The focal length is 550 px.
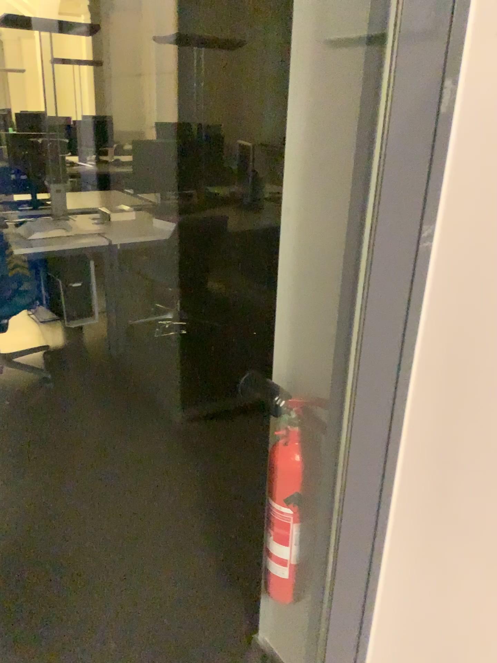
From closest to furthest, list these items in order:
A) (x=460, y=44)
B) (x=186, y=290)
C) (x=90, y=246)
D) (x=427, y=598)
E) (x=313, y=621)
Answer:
1. (x=460, y=44)
2. (x=427, y=598)
3. (x=313, y=621)
4. (x=90, y=246)
5. (x=186, y=290)

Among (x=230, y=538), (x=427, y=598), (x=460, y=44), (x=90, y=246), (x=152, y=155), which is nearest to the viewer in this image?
(x=460, y=44)

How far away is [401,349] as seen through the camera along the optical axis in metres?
0.89

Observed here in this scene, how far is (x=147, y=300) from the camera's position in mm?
3916

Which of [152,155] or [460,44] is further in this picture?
[152,155]

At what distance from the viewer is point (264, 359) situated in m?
3.53

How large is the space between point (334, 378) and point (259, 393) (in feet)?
7.33

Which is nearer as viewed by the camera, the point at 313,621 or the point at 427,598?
the point at 427,598

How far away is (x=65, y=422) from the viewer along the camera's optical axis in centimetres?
275

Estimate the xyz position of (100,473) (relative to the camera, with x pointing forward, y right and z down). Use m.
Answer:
(2.36, -0.63, 0.64)

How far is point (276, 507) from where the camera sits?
1.14m

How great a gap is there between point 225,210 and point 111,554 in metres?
2.99

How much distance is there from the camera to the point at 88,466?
2416 mm

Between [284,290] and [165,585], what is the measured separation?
3.93ft

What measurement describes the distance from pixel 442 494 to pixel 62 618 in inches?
52.6

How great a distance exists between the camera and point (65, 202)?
4.04 metres

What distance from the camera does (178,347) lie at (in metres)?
3.57

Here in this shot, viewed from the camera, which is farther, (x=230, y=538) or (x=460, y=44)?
(x=230, y=538)

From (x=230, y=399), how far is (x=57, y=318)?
1.27m

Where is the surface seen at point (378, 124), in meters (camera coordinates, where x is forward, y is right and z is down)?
(0.72, 0.17, -0.26)

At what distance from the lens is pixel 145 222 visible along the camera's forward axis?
13.0 feet

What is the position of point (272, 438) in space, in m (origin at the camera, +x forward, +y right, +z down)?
(1.12, 0.05, 0.23)

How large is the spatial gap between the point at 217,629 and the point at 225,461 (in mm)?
878
